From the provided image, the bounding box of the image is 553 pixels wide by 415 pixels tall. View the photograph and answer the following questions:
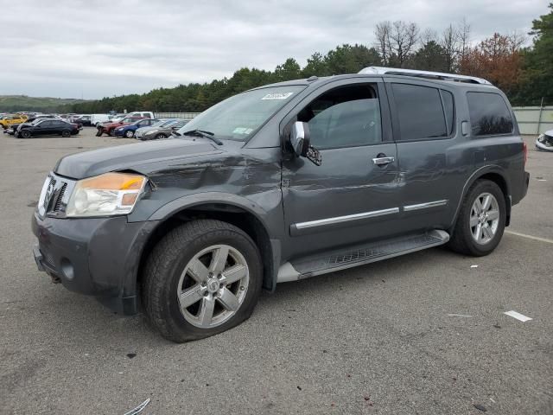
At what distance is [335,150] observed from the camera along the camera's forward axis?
12.4 feet

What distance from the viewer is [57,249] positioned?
2.96 metres

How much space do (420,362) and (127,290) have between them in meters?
1.86

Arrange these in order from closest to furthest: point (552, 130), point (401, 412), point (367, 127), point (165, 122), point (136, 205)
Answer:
point (401, 412) → point (136, 205) → point (367, 127) → point (552, 130) → point (165, 122)

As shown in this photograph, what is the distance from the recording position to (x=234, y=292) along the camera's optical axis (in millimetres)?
3389

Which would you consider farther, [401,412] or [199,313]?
[199,313]

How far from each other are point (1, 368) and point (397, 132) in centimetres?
346

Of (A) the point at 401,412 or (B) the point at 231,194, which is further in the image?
(B) the point at 231,194

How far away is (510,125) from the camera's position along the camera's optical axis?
17.4 feet

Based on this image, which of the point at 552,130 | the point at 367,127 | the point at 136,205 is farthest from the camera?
the point at 552,130

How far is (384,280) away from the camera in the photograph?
4.33 meters

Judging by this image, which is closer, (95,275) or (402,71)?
(95,275)

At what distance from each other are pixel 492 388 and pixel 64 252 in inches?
104

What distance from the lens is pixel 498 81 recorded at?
49.7 metres

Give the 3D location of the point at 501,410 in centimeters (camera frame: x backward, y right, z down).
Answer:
(-245, 117, 105)

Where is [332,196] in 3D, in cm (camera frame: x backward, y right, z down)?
(-369, 44, -8)

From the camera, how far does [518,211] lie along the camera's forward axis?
740 centimetres

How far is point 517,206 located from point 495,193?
316 centimetres

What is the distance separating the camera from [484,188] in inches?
194

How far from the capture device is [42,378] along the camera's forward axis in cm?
275

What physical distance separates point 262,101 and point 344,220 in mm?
1214

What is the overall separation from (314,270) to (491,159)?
252 cm

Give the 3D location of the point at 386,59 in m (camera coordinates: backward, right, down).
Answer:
(-67.62, 15.82, -21.28)
